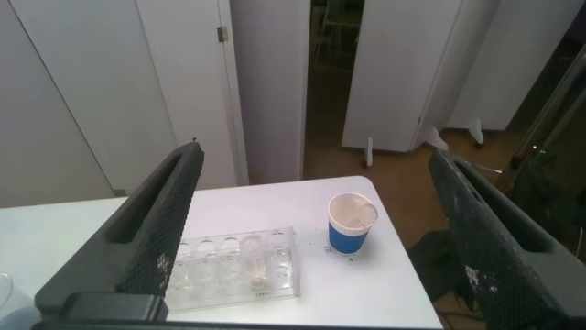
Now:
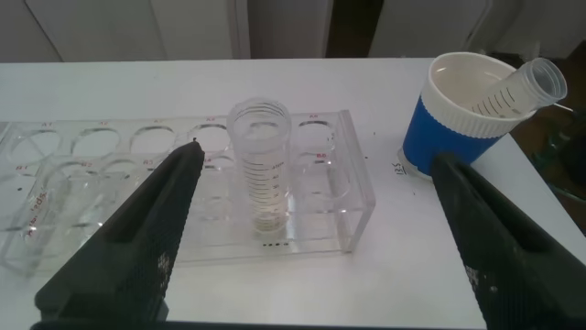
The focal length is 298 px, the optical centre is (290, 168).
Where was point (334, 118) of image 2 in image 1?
[286, 231]
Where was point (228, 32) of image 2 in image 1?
[231, 143]
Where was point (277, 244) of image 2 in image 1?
[263, 293]
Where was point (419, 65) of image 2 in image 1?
[346, 182]
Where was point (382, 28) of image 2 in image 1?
[351, 120]
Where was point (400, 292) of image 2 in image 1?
[322, 313]
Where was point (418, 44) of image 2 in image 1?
[382, 130]
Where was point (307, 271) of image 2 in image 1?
[277, 306]
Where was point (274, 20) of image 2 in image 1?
[264, 127]
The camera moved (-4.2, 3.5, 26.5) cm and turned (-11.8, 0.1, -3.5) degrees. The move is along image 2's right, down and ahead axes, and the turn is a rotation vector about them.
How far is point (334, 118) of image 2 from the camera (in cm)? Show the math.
Same point in image 1: (286, 231)
Lens distortion: small
With the camera's turn undone = (286, 231) rotated by (11.8, -0.1, 3.5) degrees = (284, 168)
Disparity in x = 284 - 334 = -50 px
Pixels from centre = 284 - 290 = -6 px
Depth = (focal length * move right - pixels from centre * move ahead) / disparity = (298 * (-4.2) - (-6) * 26.5) / (-50) = (-1251.6 - (-159)) / (-50) = -1092.6 / (-50) = 21.9 cm
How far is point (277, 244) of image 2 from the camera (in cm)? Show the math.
Same point in image 1: (263, 293)
Lens distortion: small
With the camera's turn undone = (263, 293) rotated by (11.8, -0.1, 3.5) degrees = (259, 224)
Disparity in y = 224 - 244 = -20 px
Pixels from centre = 224 - 168 = 56 px
Depth = (focal length * move down - pixels from centre * move ahead) / disparity = (298 * 3.5 - 56 * 26.5) / (-20) = (1043 - 1484) / (-20) = -441 / (-20) = 22.1 cm
